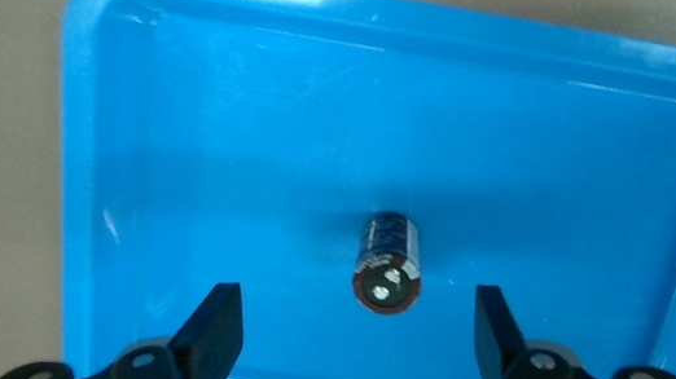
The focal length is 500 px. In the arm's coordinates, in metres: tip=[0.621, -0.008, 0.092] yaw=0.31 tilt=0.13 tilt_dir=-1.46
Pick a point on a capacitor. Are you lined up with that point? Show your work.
Capacitor: at (387, 263)
Spot straight below the gripper: (367, 248)
Error right in the image ≈ 0.010 m
Error up in the image ≈ -0.003 m
Image right, in the arm's axes = (cos(yaw), sin(yaw)) = (cos(0.31), sin(0.31)) = (0.952, 0.305)
Image up, in the arm's axes = (-sin(yaw), cos(yaw)) = (-0.305, 0.952)
Move = error right · image right + error up · image up = 0.010 · (0.952, 0.305) + (-0.003) · (-0.305, 0.952) = (0.010, 0.000) m
Goal = tip + move = (0.621, -0.008) + (0.010, 0.000) = (0.631, -0.008) m
Distance to move = √(0.010² + 0.000²) = 0.010 m
Lined up (within 0.02 m)? 0.010 < 0.02, so yes
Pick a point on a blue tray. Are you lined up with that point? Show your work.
Blue tray: at (231, 128)
Spot straight below the gripper: (367, 248)
Error right in the image ≈ -0.068 m
Error up in the image ≈ 0.047 m
Image right, in the arm's axes = (cos(yaw), sin(yaw)) = (cos(0.31), sin(0.31)) = (0.952, 0.305)
Image up, in the arm's axes = (-sin(yaw), cos(yaw)) = (-0.305, 0.952)
Move = error right · image right + error up · image up = -0.068 · (0.952, 0.305) + 0.047 · (-0.305, 0.952) = (-0.079, 0.024) m
Goal = tip + move = (0.621, -0.008) + (-0.079, 0.024) = (0.542, 0.016) m
Distance to move = √((-0.079)² + 0.024²) = 0.083 m
Lined up (within 0.02 m)? 0.083 ≥ 0.02, so no
